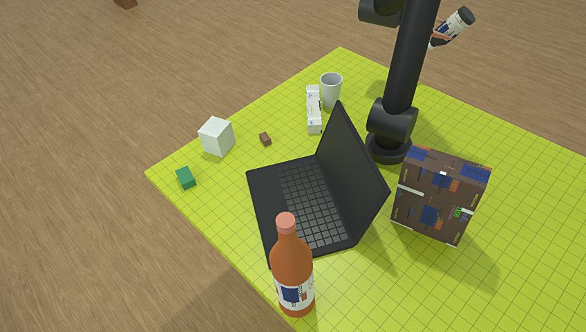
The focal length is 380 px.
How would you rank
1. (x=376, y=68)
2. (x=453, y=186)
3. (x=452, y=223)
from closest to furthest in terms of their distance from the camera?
(x=453, y=186) < (x=452, y=223) < (x=376, y=68)

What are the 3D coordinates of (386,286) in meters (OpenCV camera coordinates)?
(0.199, 0.254, 0.813)

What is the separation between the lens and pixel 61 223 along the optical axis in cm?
177.4

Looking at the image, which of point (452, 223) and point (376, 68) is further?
point (376, 68)

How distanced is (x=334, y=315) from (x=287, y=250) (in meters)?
0.249

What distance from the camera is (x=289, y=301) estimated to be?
71.9cm

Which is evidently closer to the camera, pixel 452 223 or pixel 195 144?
pixel 452 223

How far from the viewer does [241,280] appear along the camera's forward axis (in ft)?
5.018

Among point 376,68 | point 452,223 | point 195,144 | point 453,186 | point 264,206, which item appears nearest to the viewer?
point 453,186

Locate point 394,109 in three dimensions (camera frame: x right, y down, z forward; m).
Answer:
(0.249, -0.138, 0.937)

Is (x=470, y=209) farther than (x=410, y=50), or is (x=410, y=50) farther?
(x=410, y=50)

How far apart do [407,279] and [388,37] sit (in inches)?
85.88

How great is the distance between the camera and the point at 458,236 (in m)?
0.827

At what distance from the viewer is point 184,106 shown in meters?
2.291

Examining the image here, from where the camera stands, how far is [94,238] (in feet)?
5.600

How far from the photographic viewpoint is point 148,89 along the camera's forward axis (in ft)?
7.960

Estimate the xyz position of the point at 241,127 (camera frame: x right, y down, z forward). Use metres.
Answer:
(-0.158, -0.118, 1.174)

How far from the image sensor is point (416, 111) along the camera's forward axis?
956mm

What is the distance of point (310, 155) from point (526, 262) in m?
0.564

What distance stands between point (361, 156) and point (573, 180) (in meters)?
0.572

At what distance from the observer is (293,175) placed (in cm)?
101.7

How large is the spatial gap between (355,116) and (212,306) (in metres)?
0.901

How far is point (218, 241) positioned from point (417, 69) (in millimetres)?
615
